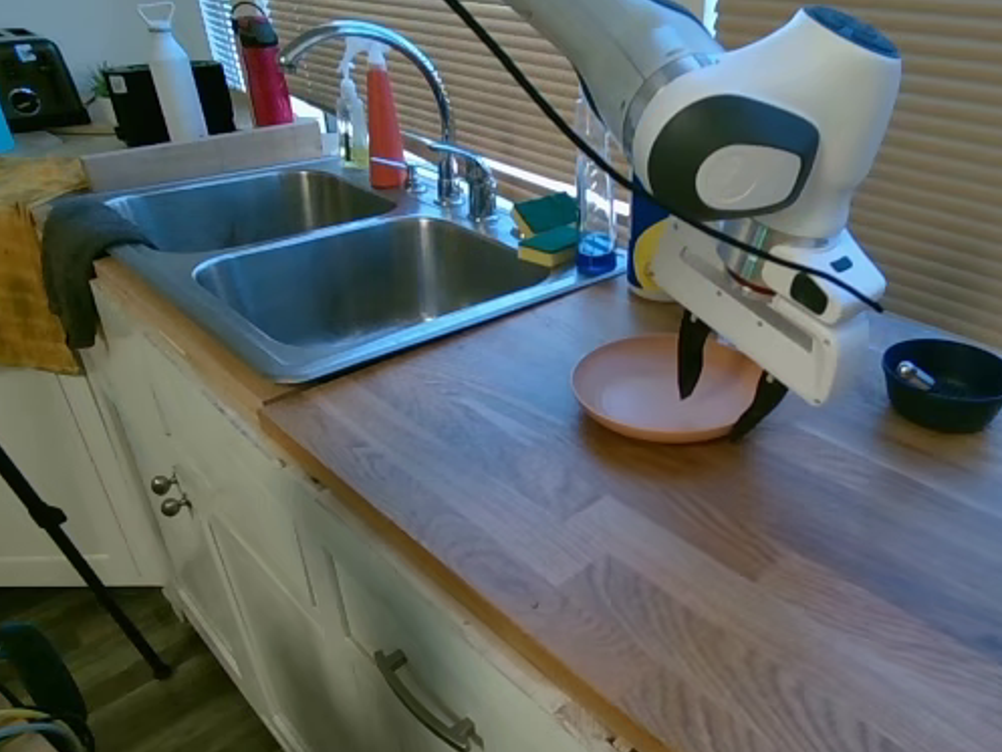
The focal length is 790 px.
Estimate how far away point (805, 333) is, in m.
0.591
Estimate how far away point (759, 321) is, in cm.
61.8
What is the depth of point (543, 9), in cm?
49.2
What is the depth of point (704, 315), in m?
0.661
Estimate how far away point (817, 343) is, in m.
0.583
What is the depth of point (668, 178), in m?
0.477
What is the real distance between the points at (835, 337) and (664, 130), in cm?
19.5
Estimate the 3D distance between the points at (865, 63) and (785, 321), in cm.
19.1
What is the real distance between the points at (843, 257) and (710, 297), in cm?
11.8
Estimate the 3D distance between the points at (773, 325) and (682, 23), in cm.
22.2
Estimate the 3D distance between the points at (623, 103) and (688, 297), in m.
0.198
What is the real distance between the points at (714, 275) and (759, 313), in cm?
5.2
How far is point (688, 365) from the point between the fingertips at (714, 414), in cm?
5.2
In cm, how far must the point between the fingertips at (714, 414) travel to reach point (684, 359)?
5.8
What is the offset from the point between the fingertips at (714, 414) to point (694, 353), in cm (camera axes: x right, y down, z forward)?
-2.1, -5.3, -2.7
